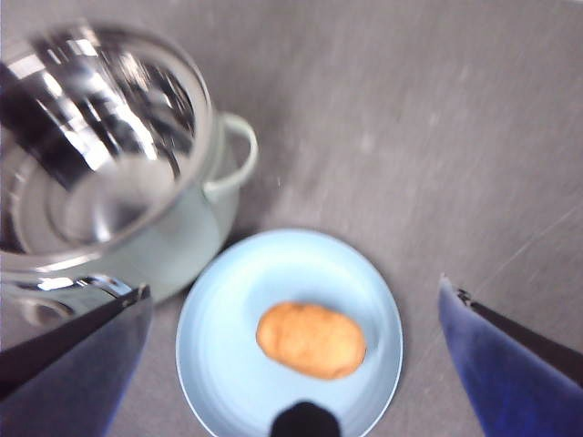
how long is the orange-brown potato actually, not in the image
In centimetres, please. Roughly 9.0 cm
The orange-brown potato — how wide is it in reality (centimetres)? Roughly 5.5 cm
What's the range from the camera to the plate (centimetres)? Roughly 36.5 cm
